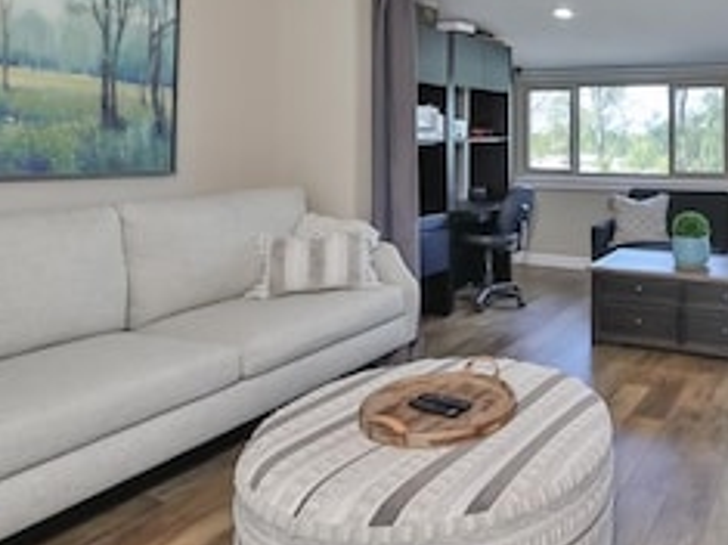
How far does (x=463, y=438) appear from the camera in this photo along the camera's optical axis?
80.3 inches

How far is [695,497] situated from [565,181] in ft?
15.3

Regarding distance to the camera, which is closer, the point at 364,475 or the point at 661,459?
the point at 364,475

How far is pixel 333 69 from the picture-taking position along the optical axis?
13.0 feet

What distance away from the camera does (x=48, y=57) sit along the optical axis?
3.25 meters

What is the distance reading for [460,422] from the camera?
6.90 ft

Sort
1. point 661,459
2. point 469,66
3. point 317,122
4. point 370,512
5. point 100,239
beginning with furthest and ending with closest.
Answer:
point 469,66, point 317,122, point 100,239, point 661,459, point 370,512

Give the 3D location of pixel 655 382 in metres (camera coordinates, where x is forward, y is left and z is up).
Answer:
(3.54, -1.53, -0.59)

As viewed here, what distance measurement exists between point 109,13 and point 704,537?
317 centimetres

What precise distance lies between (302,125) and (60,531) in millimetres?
2144

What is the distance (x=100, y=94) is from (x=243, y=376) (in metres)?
1.42

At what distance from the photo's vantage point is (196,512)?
286cm

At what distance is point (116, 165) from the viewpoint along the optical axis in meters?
3.54

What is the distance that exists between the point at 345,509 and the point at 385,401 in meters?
0.51

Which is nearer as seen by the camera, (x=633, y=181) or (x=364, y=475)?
(x=364, y=475)

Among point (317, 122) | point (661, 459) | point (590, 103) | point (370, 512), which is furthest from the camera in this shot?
point (590, 103)

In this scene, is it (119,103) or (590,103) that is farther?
(590,103)

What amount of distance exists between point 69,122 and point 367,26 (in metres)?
1.45

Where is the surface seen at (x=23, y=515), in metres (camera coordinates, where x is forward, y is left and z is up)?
(2.45, 0.83, -0.61)

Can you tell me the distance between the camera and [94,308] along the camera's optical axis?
10.4 ft

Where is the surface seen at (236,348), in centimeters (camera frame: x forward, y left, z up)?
(295, 40, -24)

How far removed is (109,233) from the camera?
10.7 feet

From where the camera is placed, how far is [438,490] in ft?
6.04
